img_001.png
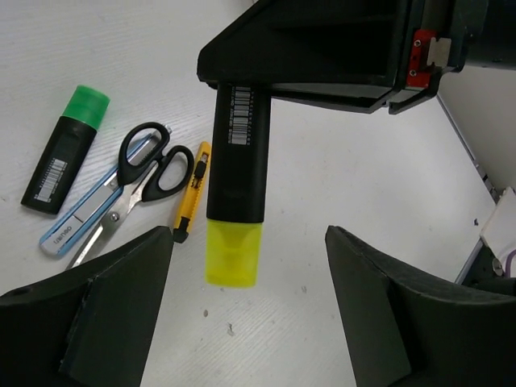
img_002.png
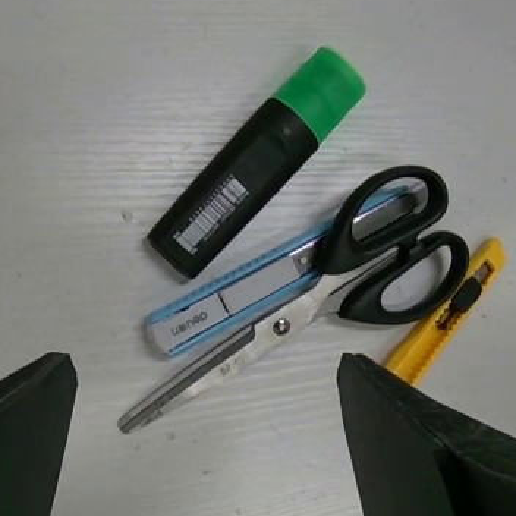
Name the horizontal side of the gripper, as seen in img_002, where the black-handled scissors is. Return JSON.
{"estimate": "right"}
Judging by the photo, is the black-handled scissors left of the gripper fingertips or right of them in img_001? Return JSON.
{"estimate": "left"}
